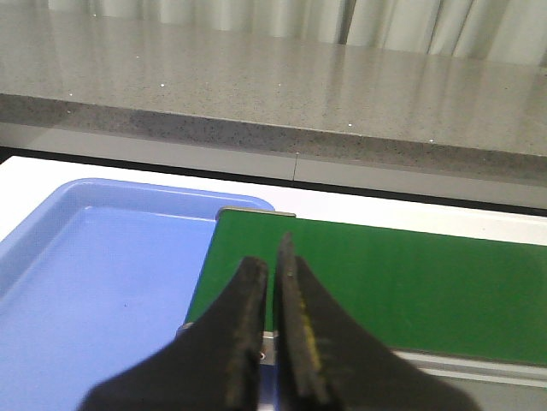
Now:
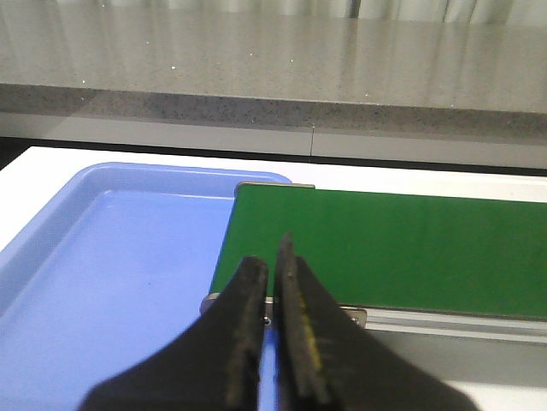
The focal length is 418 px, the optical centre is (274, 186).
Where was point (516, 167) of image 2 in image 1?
[489, 202]
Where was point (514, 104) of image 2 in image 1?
[490, 143]
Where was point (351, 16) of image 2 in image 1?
[340, 42]
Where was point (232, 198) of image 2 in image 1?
[212, 220]
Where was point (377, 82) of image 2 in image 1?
[360, 112]
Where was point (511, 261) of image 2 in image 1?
[478, 301]
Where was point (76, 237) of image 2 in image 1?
[53, 253]
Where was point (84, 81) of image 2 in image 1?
[71, 94]
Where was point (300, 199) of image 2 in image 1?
[280, 228]
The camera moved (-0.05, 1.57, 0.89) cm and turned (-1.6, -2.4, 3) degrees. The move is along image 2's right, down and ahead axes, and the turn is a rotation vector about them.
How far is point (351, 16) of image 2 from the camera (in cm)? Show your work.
Same point in image 1: (340, 42)
Lens distortion: small
Without the rotation = (340, 42) rotated by (1.6, 2.4, -3) degrees = (351, 24)
Disparity in y = 24 − 16 = 8 px, too small to triangulate
Estimated depth ≈ 105.8 cm
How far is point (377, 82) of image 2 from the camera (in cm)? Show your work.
Same point in image 1: (360, 112)
Lens distortion: small
Without the rotation = (360, 112) rotated by (1.6, 2.4, -3) degrees = (375, 94)
Disparity in y = 94 − 82 = 12 px
Pixels from centre = 94 − 186 = -92 px
Depth = (focal length × move down − pixels from centre × move ahead) ÷ disparity = (418 × 1.57 − (-92) × 0.89) ÷ 12 = (656.26 − (-81.88)) ÷ 12 = 738.14 ÷ 12 = 61.5 cm
